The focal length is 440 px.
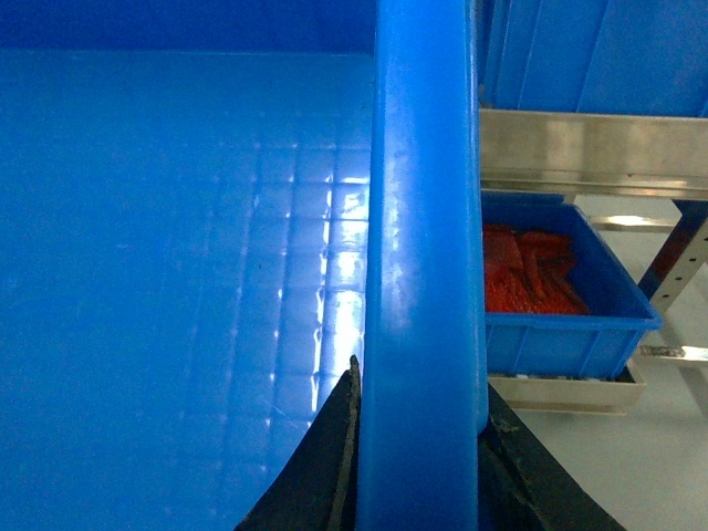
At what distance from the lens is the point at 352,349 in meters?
0.227

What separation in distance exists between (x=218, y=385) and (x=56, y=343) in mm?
91

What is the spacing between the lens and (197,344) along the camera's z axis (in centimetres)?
22.7

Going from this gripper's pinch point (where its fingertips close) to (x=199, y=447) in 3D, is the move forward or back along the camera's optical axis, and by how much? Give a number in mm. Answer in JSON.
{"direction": "forward", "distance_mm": 113}

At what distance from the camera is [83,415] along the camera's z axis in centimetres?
22.2

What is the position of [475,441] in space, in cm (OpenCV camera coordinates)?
(1.6, 2.4, 6.4)

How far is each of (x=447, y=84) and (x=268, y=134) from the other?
0.199m

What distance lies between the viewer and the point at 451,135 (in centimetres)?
7.7

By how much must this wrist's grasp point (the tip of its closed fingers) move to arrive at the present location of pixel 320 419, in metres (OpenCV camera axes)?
(-0.016, 0.002, -0.025)

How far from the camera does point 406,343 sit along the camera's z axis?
0.067 m

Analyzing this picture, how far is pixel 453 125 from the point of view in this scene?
0.077 m

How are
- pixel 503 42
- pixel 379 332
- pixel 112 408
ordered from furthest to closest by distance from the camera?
pixel 503 42 > pixel 112 408 > pixel 379 332

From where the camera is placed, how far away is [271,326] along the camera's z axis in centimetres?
23.0

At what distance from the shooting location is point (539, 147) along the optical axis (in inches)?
20.83

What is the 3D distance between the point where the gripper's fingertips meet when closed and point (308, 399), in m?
0.129

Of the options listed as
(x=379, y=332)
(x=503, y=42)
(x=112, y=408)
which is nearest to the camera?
(x=379, y=332)

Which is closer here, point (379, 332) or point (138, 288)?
point (379, 332)

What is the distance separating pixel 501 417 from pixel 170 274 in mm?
207

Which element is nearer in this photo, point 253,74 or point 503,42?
point 253,74

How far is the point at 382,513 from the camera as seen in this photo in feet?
0.199

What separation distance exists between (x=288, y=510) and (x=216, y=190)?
220 millimetres

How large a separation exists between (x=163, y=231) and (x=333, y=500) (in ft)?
0.713

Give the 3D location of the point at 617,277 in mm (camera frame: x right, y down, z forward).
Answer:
(531, 5, 919)

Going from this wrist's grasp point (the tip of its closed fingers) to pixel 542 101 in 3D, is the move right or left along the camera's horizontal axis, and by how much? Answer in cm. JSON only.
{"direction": "right", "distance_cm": 19.7}

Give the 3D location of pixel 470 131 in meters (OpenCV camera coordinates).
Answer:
(0.019, -0.025, 0.077)

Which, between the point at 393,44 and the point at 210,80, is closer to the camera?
the point at 393,44

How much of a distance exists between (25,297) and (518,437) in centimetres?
26.6
